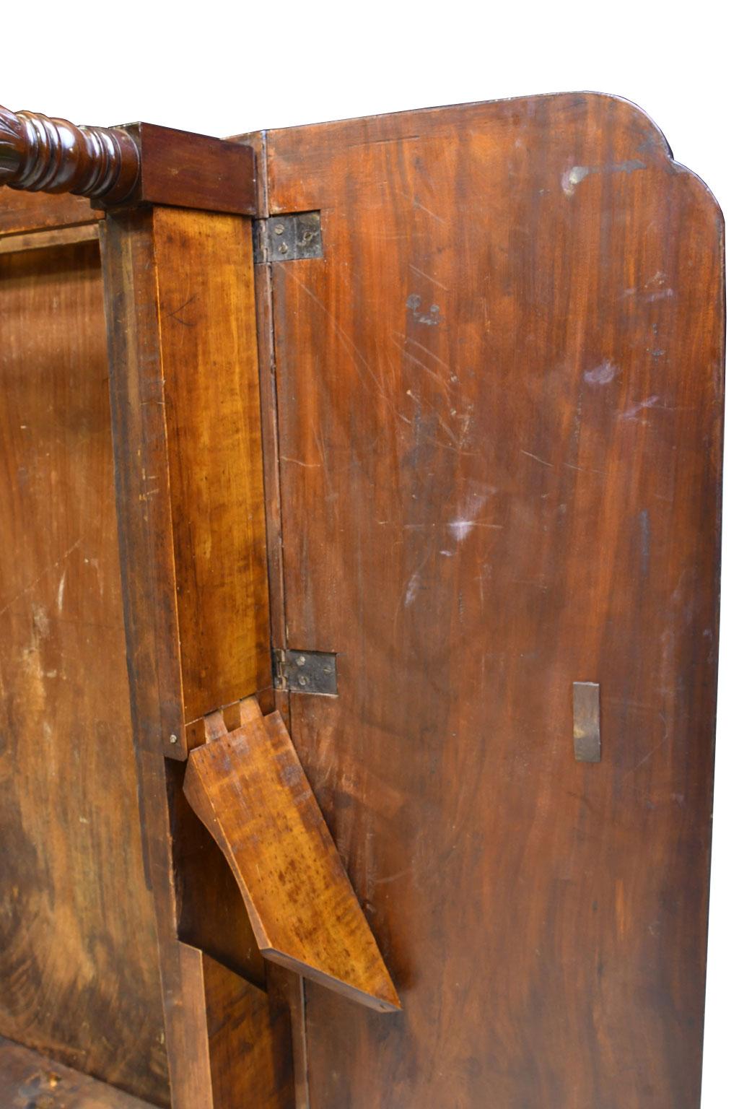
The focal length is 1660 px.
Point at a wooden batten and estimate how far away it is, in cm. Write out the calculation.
Pixel: (286, 858)
Opposite edges: (221, 736), (381, 1011)
Span in pixels = sqrt((381 - 221)^2 + (1011 - 736)^2) = 318 px
True span: about 20.0 cm
Distance = focal length * true span / span in pixels = 1660 * 20.0 / 318 = 104.4 cm
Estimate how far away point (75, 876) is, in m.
1.202
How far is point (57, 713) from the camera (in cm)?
118.1
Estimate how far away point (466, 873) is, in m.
1.044
